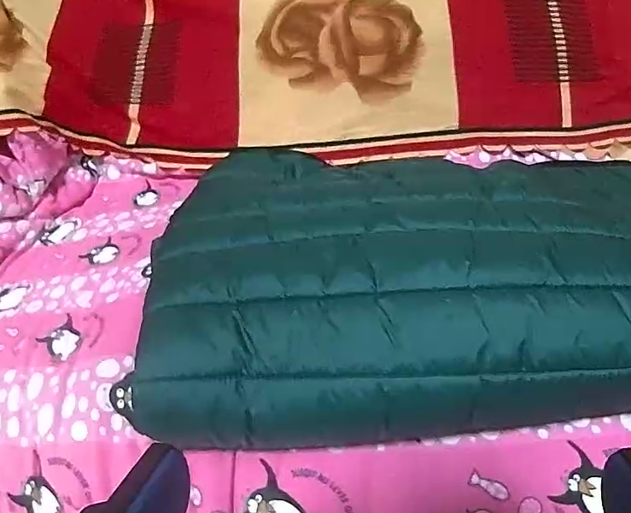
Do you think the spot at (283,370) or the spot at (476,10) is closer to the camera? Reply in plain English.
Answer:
The spot at (283,370) sits closer.
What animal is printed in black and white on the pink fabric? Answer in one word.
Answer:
Penguin
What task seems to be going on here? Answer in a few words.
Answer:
Folding a piece of clothing
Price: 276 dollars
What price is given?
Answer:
The price given is 276 dollars.
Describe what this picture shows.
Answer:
A dark green quilted item, apparently a folded jacket, lies on pink penguin-print fabric, with a red and beige floral cloth behind it and dark gripper tips at the bottom edge.
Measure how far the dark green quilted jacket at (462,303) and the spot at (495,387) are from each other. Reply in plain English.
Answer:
Roughly 48 millimetres.
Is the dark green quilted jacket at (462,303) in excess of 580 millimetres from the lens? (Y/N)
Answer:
N
